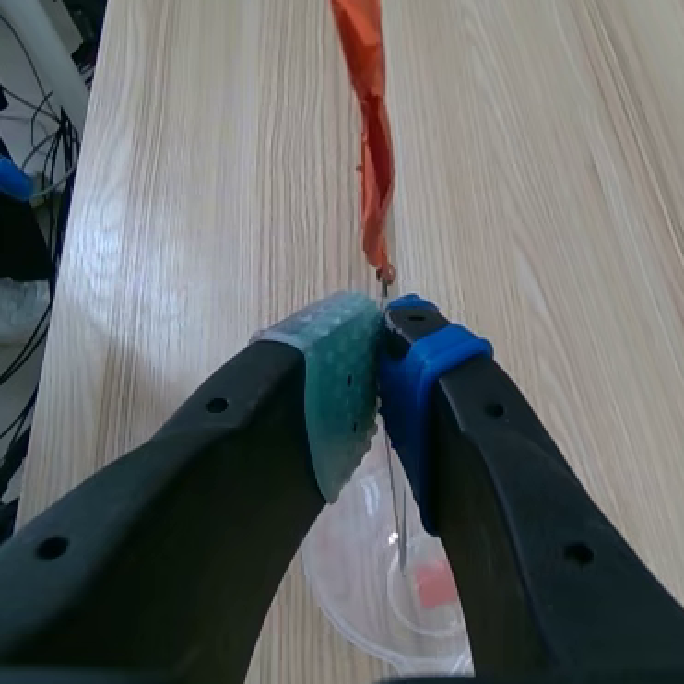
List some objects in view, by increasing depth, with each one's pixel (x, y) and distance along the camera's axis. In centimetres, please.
1. clear plastic cup: [412, 620], 33.5 cm
2. red object: [436, 583], 34.3 cm

